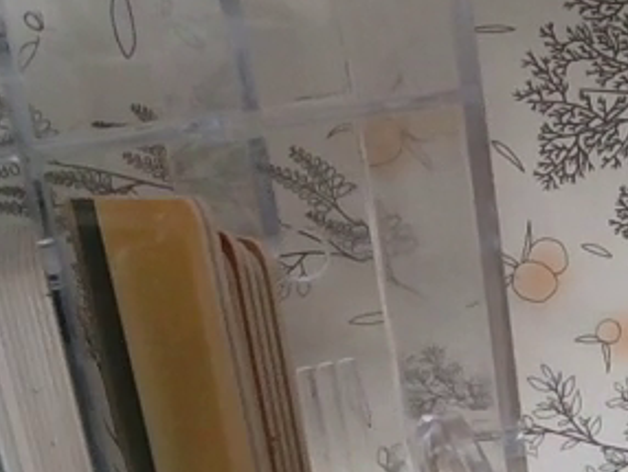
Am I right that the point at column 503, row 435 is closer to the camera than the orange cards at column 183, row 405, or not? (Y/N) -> N
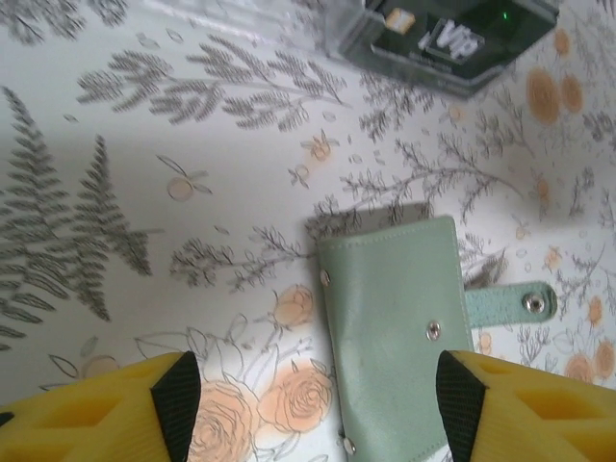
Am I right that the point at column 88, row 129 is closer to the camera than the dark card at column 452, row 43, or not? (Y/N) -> Y
